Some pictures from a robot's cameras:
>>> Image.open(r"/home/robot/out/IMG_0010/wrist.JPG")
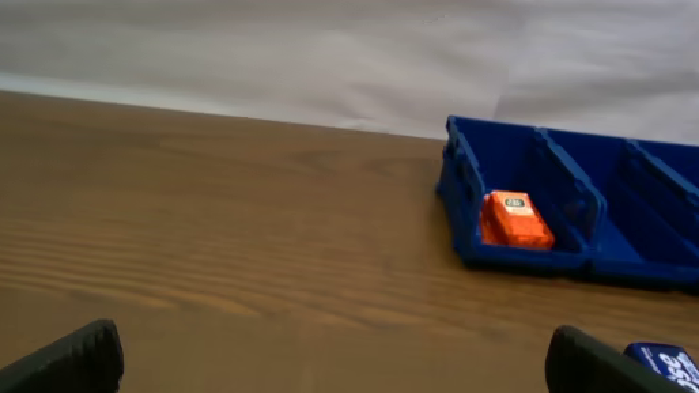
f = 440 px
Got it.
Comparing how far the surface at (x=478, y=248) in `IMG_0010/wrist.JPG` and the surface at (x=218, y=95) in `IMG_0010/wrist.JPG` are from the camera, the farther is the surface at (x=218, y=95) in `IMG_0010/wrist.JPG`.
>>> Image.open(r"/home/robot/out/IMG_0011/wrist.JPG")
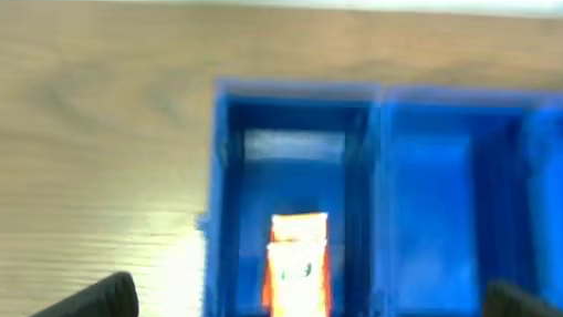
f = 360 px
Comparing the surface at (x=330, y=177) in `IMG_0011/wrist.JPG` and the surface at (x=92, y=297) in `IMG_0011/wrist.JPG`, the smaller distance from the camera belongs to the surface at (x=92, y=297) in `IMG_0011/wrist.JPG`.
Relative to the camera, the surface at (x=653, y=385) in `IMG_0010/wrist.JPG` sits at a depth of seventy millimetres.
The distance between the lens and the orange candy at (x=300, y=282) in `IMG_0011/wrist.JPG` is two hundred eighteen millimetres.
